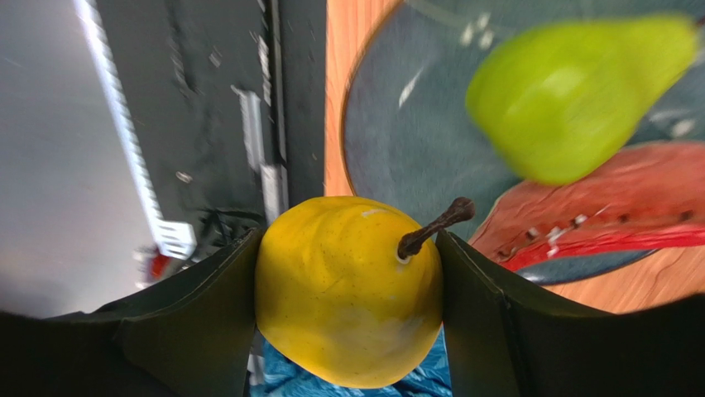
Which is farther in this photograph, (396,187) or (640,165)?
(396,187)

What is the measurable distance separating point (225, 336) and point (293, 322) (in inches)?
0.80

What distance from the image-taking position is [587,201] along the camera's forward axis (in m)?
0.185

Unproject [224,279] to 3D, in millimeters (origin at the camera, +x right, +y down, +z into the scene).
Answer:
(-36, 24, 103)

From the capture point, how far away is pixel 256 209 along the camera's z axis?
297 millimetres

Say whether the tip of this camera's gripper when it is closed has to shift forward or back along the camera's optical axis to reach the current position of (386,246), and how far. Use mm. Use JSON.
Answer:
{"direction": "back", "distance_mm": 41}

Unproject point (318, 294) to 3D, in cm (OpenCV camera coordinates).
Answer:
(-0.9, 2.9, 10.6)

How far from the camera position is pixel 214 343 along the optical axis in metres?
0.096

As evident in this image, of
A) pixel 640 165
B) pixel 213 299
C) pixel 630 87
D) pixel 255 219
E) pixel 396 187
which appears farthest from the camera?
pixel 255 219

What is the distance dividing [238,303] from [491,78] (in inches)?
5.33

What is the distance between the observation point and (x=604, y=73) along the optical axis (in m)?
0.135

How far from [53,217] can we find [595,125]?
1.490 ft

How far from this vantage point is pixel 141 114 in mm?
266

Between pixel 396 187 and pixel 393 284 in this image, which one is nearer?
pixel 393 284

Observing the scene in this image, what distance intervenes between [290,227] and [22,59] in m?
0.286

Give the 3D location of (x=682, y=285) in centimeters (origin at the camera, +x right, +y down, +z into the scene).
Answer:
(24.0, 6.5, 25.4)

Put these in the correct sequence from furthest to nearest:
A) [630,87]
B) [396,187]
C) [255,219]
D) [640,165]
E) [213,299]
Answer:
[255,219] → [396,187] → [640,165] → [630,87] → [213,299]

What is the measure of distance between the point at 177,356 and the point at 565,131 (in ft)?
0.503

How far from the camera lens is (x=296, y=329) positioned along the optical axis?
11.1cm

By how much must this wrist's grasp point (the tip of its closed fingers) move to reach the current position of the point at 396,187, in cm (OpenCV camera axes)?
(3.3, -2.3, 9.0)

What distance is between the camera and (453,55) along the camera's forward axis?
0.634ft

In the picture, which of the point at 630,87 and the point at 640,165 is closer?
the point at 630,87

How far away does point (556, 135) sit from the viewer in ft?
0.473

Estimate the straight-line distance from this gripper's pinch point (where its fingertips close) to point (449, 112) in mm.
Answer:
112

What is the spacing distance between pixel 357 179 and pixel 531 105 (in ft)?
0.384

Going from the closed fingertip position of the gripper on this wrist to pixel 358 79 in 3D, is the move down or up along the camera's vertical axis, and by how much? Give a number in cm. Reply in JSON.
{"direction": "up", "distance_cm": 8.3}

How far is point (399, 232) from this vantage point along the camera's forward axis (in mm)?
114
